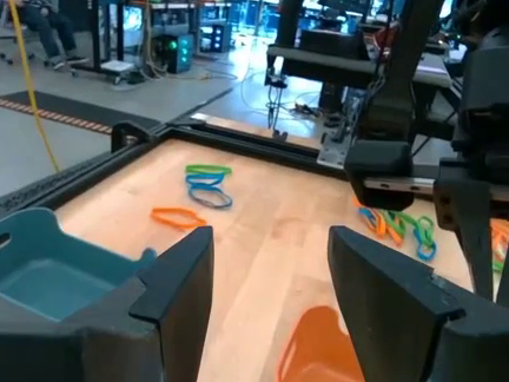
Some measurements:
gripper advance to level with the dark teal basket at (x=33, y=275)	21 cm
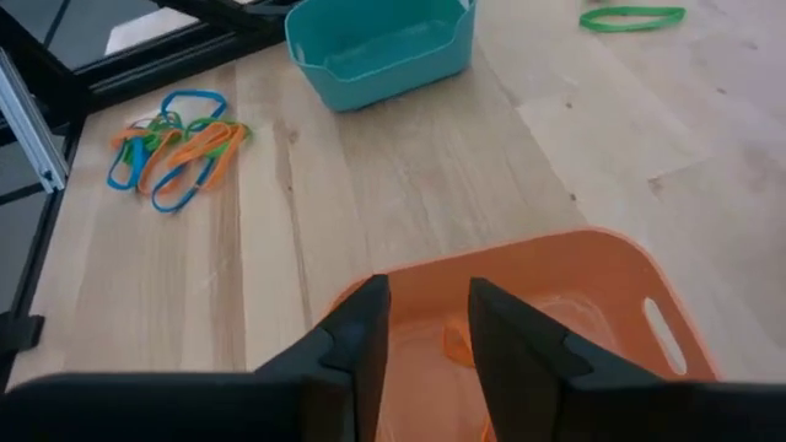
gripper advance to level with the orange basket at (x=539, y=289)	10 cm
